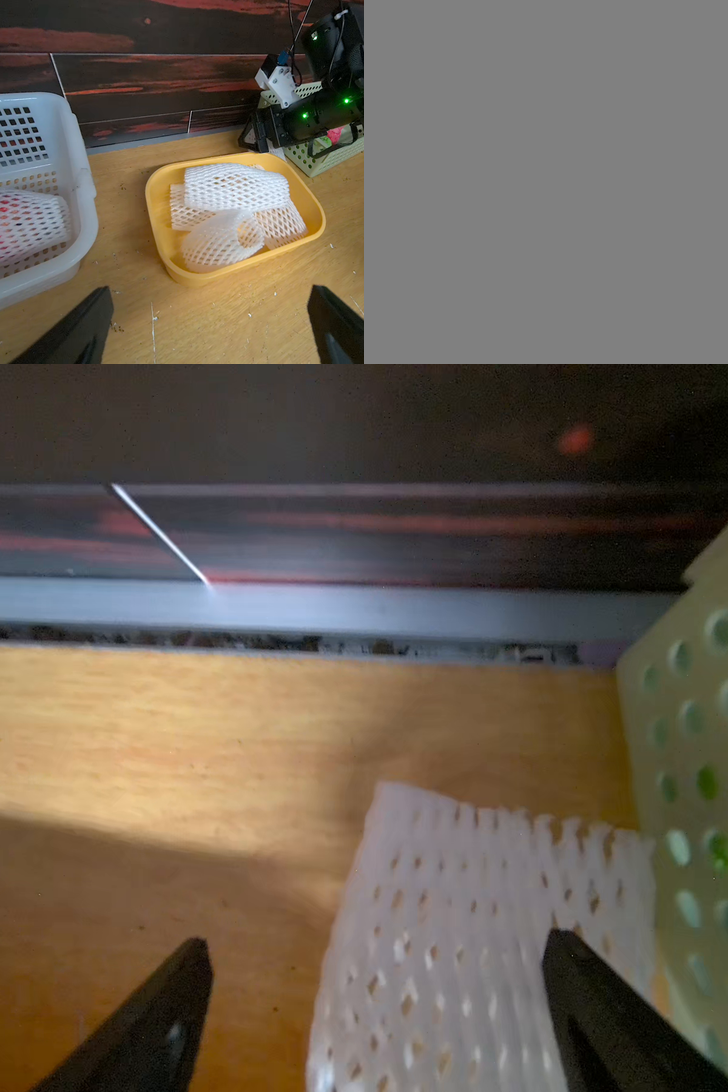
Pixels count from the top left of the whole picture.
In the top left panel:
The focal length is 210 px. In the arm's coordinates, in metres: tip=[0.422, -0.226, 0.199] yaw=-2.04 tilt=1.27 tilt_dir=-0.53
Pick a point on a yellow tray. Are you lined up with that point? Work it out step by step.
Yellow tray: at (318, 215)
Spot straight below the gripper: (173, 360)
Offset right in the picture ≈ 0.188 m
Offset up in the picture ≈ 0.151 m
Picture right, in the arm's axes = (cos(yaw), sin(yaw)) = (cos(-2.04), sin(-2.04)) = (-0.452, -0.892)
Picture up, in the arm's axes = (-sin(yaw), cos(yaw)) = (0.892, -0.452)
Move = offset right × picture right + offset up × picture up = 0.188 × (-0.452, -0.892) + 0.151 × (0.892, -0.452) = (0.050, -0.236) m
Goal = tip + move = (0.422, -0.226) + (0.050, -0.236) = (0.472, -0.462) m
Distance to move = √(0.050² + (-0.236)²) = 0.241 m
Lined up (within 0.02 m)? 0.241 ≥ 0.02, so no
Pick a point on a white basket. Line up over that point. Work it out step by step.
White basket: at (80, 170)
Spot straight below the gripper: (173, 360)
Offset right in the picture ≈ -0.124 m
Offset up in the picture ≈ 0.136 m
Picture right, in the arm's axes = (cos(yaw), sin(yaw)) = (cos(-2.04), sin(-2.04)) = (-0.452, -0.892)
Picture up, in the arm's axes = (-sin(yaw), cos(yaw)) = (0.892, -0.452)
Move = offset right × picture right + offset up × picture up = -0.124 × (-0.452, -0.892) + 0.136 × (0.892, -0.452) = (0.177, 0.049) m
Goal = tip + move = (0.422, -0.226) + (0.177, 0.049) = (0.599, -0.177) m
Distance to move = √(0.177² + 0.049²) = 0.184 m
Already lined up (within 0.02 m)? 0.184 ≥ 0.02, so no
